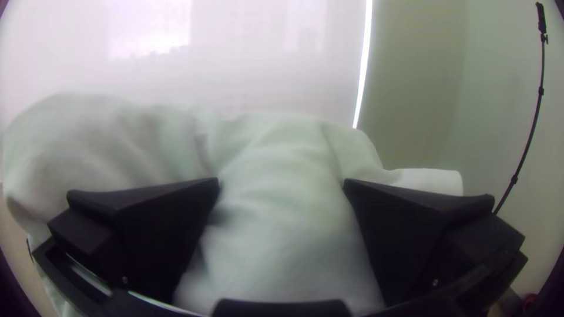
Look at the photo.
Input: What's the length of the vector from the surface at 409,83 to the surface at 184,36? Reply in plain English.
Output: Around 57.6 cm, point to point.
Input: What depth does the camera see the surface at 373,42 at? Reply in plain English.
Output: The depth is 51.7 cm.
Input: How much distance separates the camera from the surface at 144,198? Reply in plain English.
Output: The camera is 5.1 cm from the surface at 144,198.
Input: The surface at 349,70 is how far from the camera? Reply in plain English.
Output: Close to 54.6 cm.
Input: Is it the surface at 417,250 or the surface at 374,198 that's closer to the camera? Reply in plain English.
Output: The surface at 417,250 sits closer.
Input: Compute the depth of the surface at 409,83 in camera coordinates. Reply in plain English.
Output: Somewhere near 46.2 cm.
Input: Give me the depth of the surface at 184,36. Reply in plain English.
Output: 36.7 cm or so.
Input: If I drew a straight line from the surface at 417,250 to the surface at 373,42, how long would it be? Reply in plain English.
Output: That's roughly 61.0 cm.
